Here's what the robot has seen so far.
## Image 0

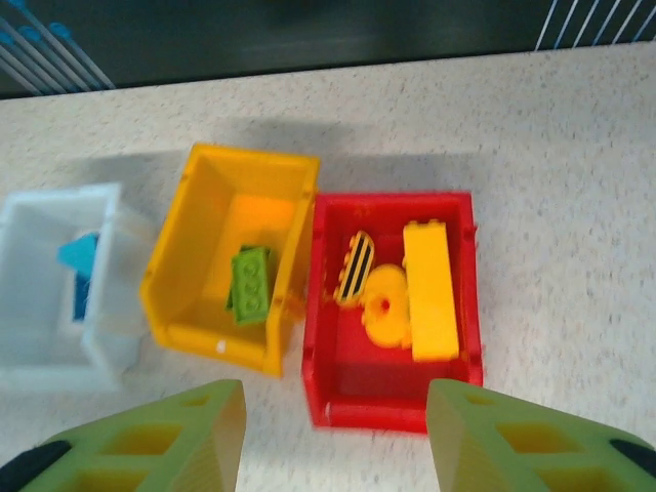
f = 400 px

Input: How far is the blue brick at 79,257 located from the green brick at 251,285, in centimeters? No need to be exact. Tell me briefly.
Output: Around 16 centimetres, point to point.
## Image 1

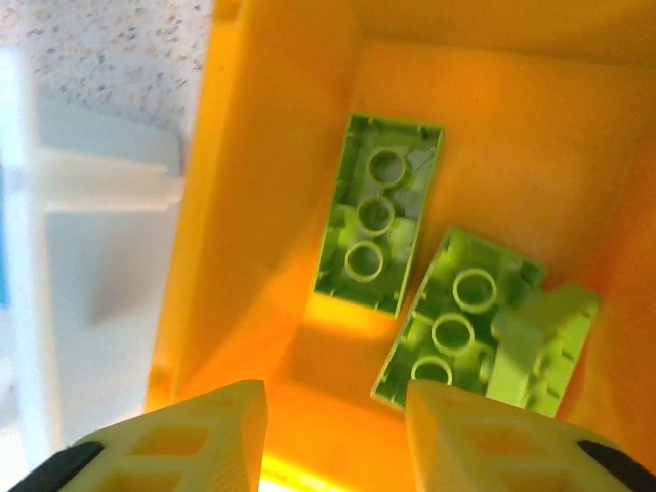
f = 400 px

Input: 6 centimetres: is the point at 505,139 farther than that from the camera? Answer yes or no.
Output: yes
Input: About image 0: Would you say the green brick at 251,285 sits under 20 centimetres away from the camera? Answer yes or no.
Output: no
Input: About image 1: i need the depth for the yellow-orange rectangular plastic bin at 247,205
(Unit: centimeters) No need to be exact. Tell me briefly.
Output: The yellow-orange rectangular plastic bin at 247,205 sits about 10 centimetres away.
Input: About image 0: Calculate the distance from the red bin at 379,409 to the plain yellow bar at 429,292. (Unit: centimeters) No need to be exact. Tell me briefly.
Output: Around 9 centimetres, point to point.
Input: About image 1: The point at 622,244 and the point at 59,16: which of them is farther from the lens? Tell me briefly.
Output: the point at 59,16
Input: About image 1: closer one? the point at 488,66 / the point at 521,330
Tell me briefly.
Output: The point at 521,330, by the look of it.
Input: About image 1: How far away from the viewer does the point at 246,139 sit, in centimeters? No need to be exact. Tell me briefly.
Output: About 10 centimetres from the camera.
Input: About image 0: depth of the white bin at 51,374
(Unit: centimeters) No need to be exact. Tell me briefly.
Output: It's about 35 centimetres away.
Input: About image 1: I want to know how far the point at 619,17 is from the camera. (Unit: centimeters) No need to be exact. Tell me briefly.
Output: Maybe 10 centimetres.
